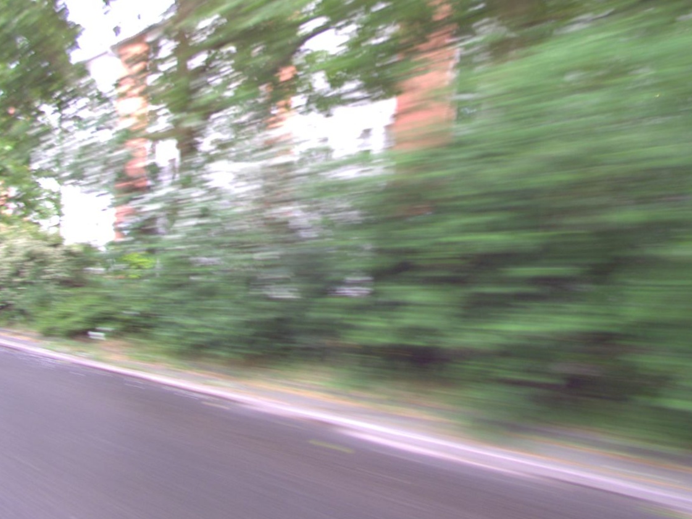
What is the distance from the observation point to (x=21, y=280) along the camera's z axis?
44.5 feet

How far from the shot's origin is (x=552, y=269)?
4263 millimetres

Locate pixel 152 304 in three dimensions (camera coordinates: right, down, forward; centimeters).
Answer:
(-292, 67, 952)

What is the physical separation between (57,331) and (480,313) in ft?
30.5

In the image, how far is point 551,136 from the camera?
485 cm

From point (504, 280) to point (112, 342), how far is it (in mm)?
7270

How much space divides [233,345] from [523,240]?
4.37 meters

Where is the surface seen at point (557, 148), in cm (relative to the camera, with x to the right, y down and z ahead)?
(163, -83, 465)

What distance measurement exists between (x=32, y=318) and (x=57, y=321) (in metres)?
1.57

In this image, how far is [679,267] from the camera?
168 inches

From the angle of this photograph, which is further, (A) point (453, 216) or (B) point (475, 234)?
(A) point (453, 216)

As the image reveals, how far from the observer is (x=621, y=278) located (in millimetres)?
4627

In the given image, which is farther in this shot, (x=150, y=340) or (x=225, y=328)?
(x=150, y=340)

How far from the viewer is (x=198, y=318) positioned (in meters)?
8.14

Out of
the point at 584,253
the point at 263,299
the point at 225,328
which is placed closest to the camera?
the point at 584,253

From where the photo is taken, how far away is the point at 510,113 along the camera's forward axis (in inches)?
195

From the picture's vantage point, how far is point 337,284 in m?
6.47

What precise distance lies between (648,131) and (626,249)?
0.95m

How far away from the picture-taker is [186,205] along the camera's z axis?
30.8ft

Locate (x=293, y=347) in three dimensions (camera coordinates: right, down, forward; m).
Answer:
(-0.66, 1.11, 8.02)

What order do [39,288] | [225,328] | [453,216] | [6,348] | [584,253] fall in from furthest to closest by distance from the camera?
[39,288] > [6,348] > [225,328] > [453,216] > [584,253]

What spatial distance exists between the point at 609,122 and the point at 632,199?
36.9 inches

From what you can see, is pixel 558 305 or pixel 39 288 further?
pixel 39 288
